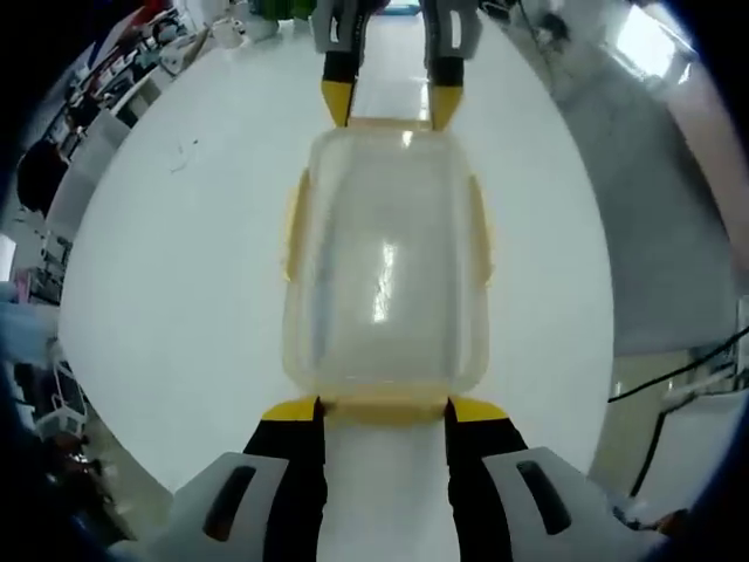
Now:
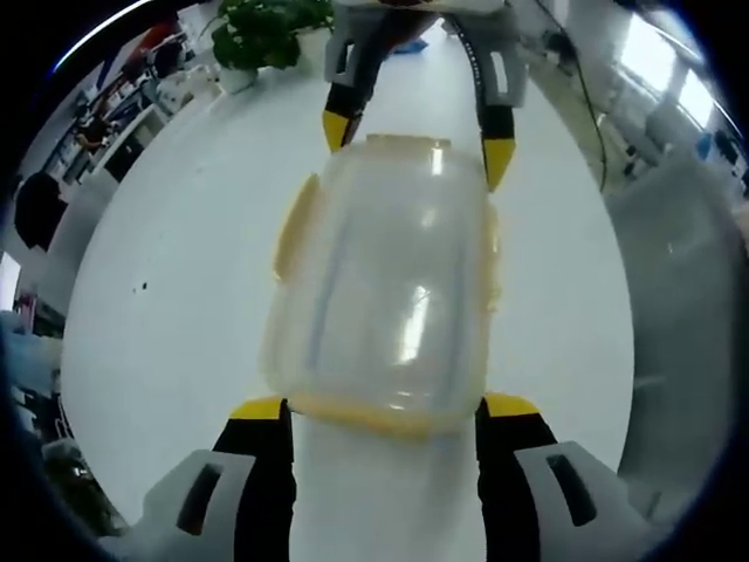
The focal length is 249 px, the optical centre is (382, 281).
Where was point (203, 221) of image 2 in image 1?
[257, 97]
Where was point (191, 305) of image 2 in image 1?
[250, 132]
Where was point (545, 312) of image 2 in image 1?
[503, 125]
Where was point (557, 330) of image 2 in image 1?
[514, 135]
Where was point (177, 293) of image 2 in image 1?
[234, 132]
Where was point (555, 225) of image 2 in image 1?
[508, 96]
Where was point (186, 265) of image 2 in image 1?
[244, 117]
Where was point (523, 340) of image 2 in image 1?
[490, 132]
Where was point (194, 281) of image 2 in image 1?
[254, 121]
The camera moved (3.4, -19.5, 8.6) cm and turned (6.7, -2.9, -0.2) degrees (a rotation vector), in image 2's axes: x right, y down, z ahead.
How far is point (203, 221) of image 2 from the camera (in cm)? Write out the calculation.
Same point in image 1: (257, 97)
Lens distortion: too large to triangulate
Depth ≈ 24.6 cm
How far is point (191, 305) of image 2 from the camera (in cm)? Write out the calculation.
Same point in image 1: (250, 132)
Lens distortion: too large to triangulate
Depth ≈ 20.2 cm
